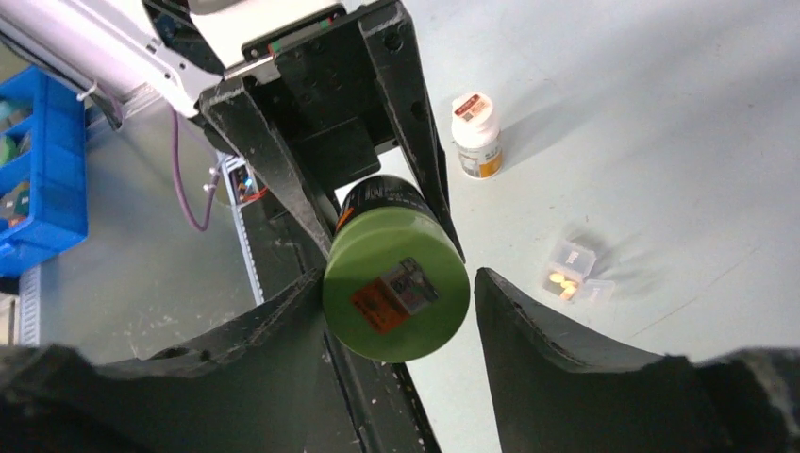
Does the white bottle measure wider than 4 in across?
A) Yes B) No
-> B)
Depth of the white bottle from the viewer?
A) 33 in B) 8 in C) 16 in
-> C)
